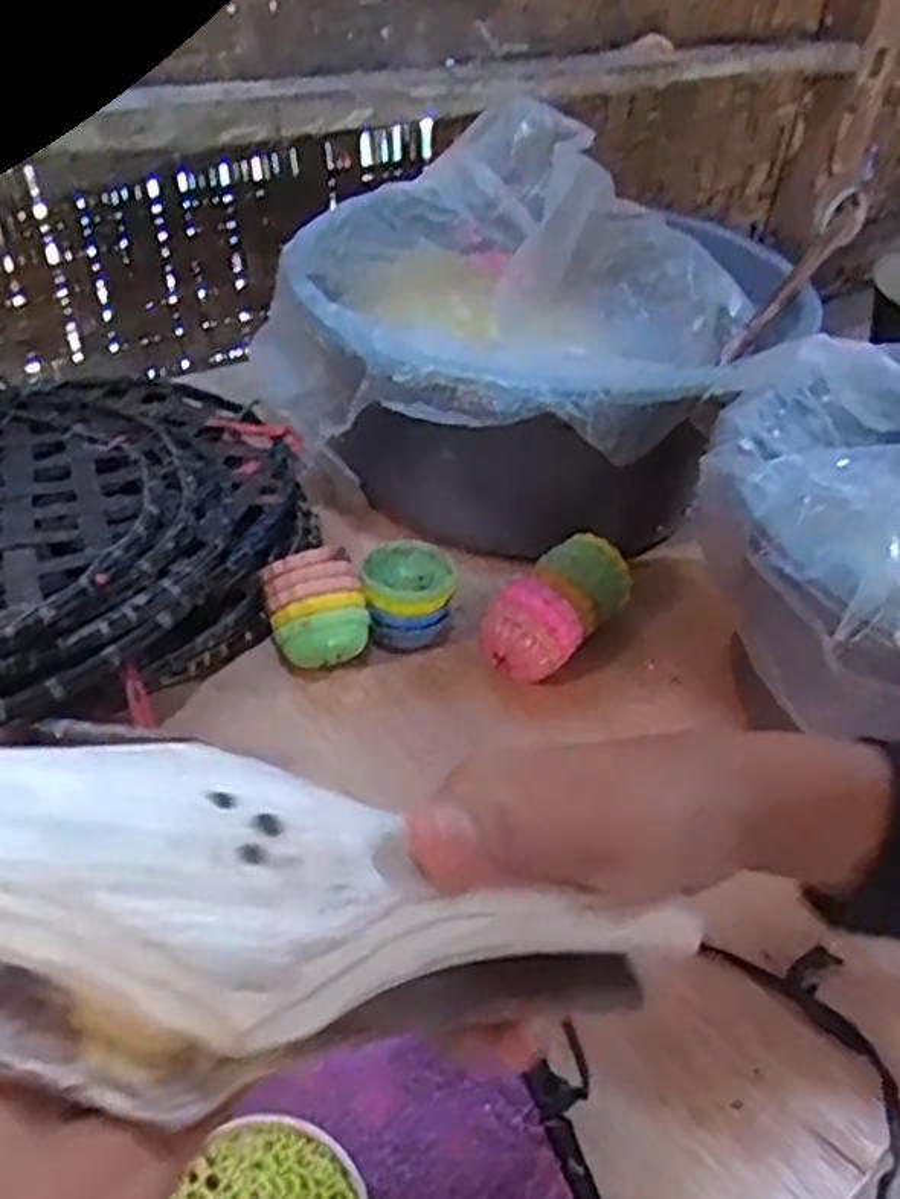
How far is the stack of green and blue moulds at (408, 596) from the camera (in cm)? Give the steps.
Opposite edges: (408, 539), (408, 652)
True size ≈ 7.7 cm
Apparent size = 652 − 539 = 113 px
Focal length ≈ 930 px
Depth = focal length × true size ÷ apparent size = 930 × 7.7 ÷ 113 = 63.4 cm
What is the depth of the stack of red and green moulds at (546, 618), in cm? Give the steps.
Opposite edges: (494, 666), (617, 549)
True size ≈ 11.6 cm
Apparent size = √((617 − 494)² + (666 − 549)²) = 170 px
Depth = focal length × true size ÷ apparent size = 930 × 11.6 ÷ 170 = 63.5 cm
